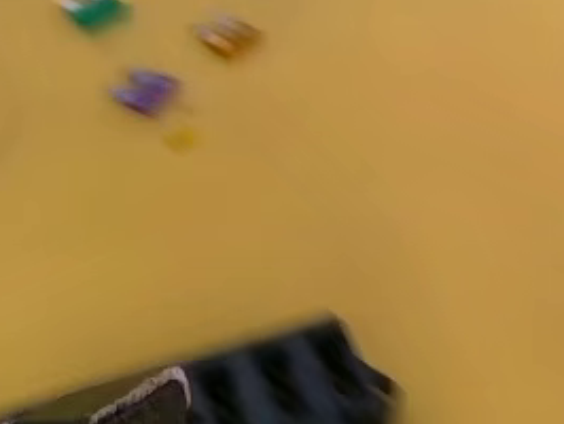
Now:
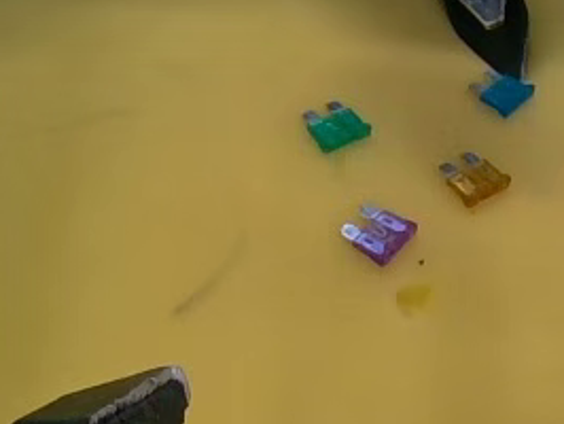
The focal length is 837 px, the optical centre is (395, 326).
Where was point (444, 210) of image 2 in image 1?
[204, 66]
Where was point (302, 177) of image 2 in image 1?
[67, 54]
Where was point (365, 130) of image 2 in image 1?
[119, 6]
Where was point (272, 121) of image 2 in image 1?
[33, 11]
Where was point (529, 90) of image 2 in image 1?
out of view
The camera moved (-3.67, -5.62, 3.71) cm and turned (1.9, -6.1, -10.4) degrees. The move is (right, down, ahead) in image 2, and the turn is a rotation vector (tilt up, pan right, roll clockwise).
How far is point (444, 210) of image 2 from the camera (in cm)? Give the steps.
Same point in image 1: (204, 66)
Lens distortion: small
Without the rotation = (204, 66) rotated by (-1.9, 6.1, 10.4) degrees = (343, 78)
Disparity in y = 78 - 210 = -132 px
Pixels from centre = 78 - 326 = -248 px
Depth = (focal length * move down - pixels from centre * move ahead) / disparity = (837 * (-5.62) - (-248) * 3.71) / (-132) = (-4703.94 - (-920.08)) / (-132) = -3783.86 / (-132) = 28.7 cm
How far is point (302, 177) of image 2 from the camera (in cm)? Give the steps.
Same point in image 1: (67, 54)
Lens distortion: small
Without the rotation = (67, 54) rotated by (-1.9, 6.1, 10.4) degrees = (217, 48)
Disparity in y = 48 - 177 = -129 px
Pixels from centre = 48 - 326 = -278 px
Depth = (focal length * move down - pixels from centre * move ahead) / disparity = (837 * (-5.62) - (-278) * 3.71) / (-129) = (-4703.94 - (-1031.38)) / (-129) = -3672.56 / (-129) = 28.5 cm
